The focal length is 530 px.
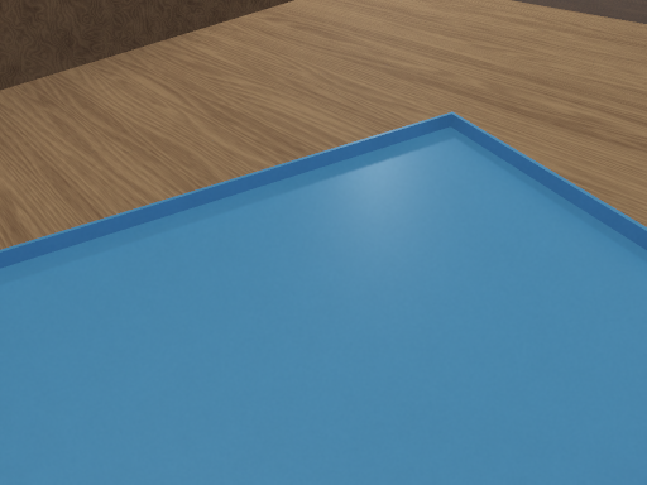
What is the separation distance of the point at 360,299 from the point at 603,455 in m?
0.102

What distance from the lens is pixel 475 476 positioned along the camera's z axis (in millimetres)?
161

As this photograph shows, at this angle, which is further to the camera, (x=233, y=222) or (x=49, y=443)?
(x=233, y=222)

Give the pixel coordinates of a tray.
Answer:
[335, 329]

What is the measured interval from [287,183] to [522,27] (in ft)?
1.042

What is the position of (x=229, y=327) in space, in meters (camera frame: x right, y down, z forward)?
(-0.039, 0.035, 0.216)

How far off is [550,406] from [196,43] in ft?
1.513

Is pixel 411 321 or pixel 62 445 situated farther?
pixel 411 321

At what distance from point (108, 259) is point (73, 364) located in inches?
2.51

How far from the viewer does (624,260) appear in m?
0.230

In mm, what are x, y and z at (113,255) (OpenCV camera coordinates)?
(-103, 7, 258)

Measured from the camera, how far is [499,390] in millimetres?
184

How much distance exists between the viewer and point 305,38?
0.500m

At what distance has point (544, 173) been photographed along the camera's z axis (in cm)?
27.5

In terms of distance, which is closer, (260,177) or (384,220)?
(384,220)

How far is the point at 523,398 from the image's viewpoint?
0.181 meters

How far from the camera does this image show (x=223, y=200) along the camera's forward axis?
28.9 centimetres

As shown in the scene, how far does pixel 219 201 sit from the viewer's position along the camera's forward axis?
289mm
